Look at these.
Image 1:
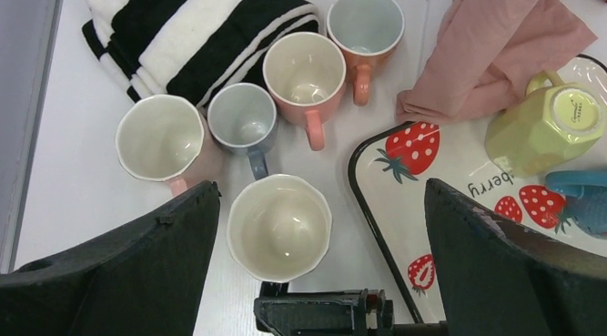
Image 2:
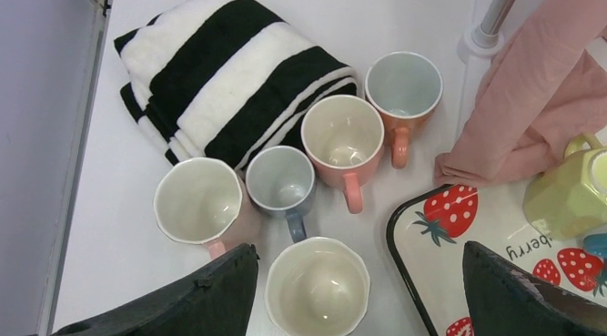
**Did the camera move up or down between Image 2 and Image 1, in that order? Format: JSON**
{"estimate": "down"}

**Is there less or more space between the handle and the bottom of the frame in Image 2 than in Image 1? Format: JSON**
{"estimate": "less"}

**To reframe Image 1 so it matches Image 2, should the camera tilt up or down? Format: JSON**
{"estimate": "up"}

